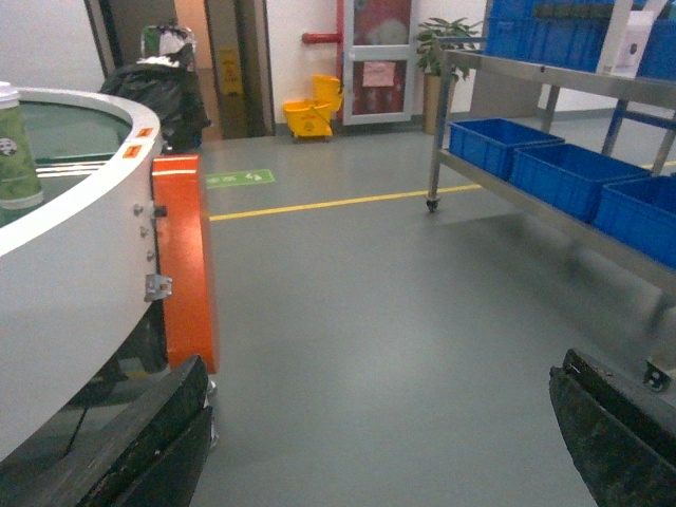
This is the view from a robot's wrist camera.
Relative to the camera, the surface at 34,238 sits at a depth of 1.7 feet.
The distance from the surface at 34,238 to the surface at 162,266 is 1.0 feet.
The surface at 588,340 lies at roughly 5.3 feet from the camera.
